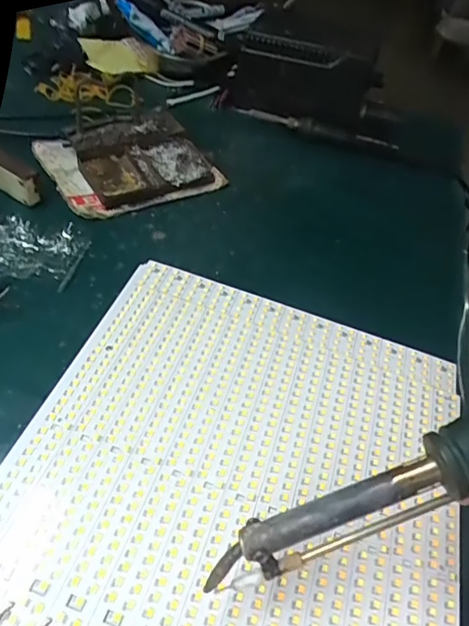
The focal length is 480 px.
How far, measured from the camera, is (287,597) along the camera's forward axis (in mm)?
227

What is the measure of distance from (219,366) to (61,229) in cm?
18.3

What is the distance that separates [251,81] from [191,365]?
1.214 ft

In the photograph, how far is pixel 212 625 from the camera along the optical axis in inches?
8.52

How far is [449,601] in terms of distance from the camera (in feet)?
0.781

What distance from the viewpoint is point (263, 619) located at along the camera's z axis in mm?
220

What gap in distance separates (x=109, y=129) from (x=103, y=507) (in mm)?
348

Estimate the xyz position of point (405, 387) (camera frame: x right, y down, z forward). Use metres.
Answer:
(0.113, 0.049, 0.320)

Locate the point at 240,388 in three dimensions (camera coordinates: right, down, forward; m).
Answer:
(0.004, 0.047, 0.302)

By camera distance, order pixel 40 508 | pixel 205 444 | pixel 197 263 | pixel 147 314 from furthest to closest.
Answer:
pixel 197 263, pixel 147 314, pixel 205 444, pixel 40 508

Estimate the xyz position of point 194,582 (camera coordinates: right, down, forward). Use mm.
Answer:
(-18, 126, 227)

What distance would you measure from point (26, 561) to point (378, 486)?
0.162 metres

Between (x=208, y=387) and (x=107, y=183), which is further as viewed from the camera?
(x=107, y=183)

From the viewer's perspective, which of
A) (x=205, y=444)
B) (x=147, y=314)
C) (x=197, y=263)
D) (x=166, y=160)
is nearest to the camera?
(x=205, y=444)

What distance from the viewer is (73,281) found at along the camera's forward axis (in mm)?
362

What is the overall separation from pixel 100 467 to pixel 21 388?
85 millimetres

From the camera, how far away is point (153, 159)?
463 millimetres

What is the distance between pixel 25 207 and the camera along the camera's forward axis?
401 millimetres

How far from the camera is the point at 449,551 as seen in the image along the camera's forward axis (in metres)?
0.254

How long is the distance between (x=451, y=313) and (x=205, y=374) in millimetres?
389

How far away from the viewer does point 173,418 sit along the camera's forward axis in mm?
282

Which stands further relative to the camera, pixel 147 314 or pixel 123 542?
pixel 147 314

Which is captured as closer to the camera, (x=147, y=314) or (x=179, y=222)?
(x=147, y=314)
